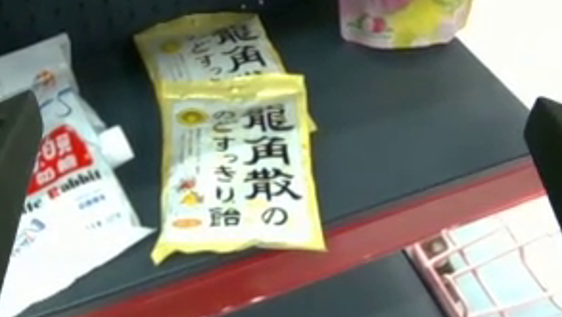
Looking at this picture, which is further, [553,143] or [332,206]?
[332,206]

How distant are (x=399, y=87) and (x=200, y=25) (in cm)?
20.9

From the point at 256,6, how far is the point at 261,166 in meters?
0.237

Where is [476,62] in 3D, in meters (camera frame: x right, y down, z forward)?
(0.195, -0.096, 0.644)

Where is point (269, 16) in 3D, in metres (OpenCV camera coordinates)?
(-0.013, -0.153, 0.676)

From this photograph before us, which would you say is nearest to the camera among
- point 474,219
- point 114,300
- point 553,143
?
point 553,143

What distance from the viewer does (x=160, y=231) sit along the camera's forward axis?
0.481 meters

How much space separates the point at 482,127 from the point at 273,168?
209 millimetres

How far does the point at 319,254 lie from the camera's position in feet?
1.646

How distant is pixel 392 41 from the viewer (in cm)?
63.5

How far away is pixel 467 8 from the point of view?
64.3 cm

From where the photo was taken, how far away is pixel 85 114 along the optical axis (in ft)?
1.702

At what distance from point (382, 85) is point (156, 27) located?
0.235 metres

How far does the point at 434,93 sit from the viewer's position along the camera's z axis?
0.615 m

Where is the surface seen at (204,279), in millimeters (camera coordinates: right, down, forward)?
(-58, 90, 468)

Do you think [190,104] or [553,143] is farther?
[190,104]

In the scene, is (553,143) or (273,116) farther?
(273,116)

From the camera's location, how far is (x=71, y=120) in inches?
19.74

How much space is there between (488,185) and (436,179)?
0.051 m

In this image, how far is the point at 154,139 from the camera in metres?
0.547

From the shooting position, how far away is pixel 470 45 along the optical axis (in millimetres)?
760

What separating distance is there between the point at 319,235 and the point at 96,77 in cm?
27.9

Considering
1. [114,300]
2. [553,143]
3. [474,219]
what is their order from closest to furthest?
[553,143]
[114,300]
[474,219]
